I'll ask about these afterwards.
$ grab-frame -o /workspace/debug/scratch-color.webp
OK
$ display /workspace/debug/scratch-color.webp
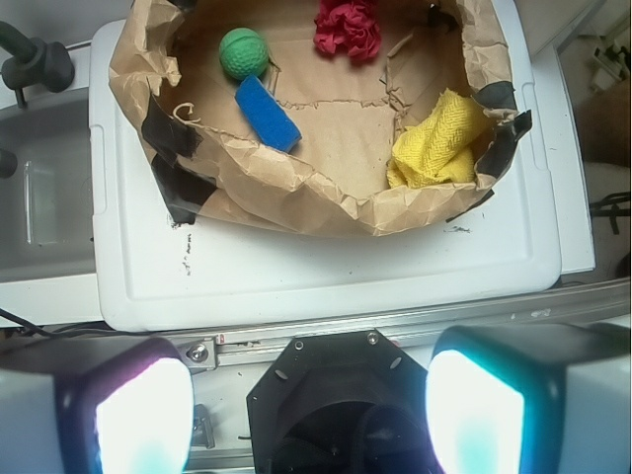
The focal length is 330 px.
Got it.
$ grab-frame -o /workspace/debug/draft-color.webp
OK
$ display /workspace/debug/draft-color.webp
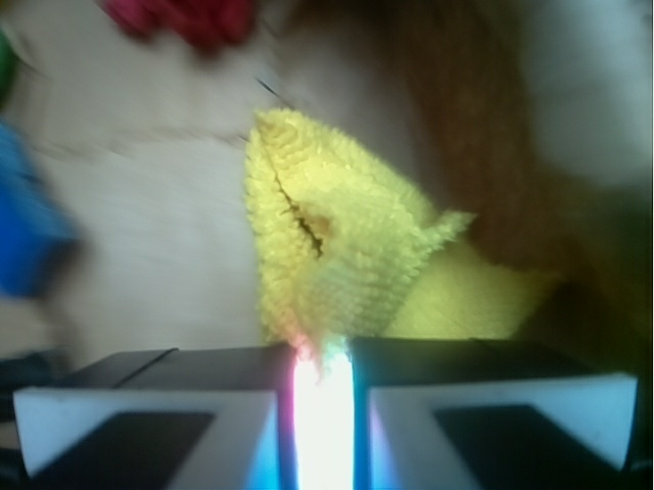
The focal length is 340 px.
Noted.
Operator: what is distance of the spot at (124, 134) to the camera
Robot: Approximately 12.2 centimeters
